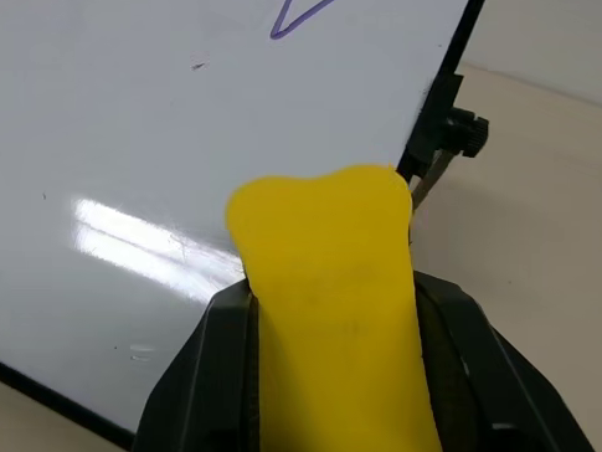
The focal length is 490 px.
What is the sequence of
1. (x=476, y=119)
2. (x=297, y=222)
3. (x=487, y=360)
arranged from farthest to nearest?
(x=476, y=119) > (x=297, y=222) > (x=487, y=360)

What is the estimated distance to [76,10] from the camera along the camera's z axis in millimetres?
164

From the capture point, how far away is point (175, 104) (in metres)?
0.151

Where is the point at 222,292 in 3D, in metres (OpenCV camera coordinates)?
(-0.015, 0.013, 0.092)

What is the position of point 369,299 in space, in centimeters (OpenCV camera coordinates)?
(1.2, 1.3, 8.8)

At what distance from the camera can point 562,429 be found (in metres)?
0.063

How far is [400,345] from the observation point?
3.30 inches

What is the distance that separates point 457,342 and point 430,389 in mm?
13

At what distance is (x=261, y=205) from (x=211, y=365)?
0.039 metres

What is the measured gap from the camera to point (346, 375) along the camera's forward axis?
0.268 feet

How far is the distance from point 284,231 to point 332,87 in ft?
0.244

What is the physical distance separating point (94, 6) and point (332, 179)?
11.7 cm

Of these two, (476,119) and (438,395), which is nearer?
(438,395)

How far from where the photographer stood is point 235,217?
98 millimetres

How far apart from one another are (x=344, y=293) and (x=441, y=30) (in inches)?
4.34

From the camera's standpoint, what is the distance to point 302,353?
0.276 ft

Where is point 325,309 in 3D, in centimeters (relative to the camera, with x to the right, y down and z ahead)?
(0.4, 1.5, 8.8)

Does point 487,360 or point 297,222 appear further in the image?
point 297,222

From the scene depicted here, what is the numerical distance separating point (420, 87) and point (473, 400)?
0.367 ft

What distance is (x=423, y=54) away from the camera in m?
0.158

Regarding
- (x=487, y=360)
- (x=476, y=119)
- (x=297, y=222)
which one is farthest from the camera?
(x=476, y=119)

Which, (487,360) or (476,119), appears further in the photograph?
(476,119)

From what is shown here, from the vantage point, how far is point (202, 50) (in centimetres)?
16.0
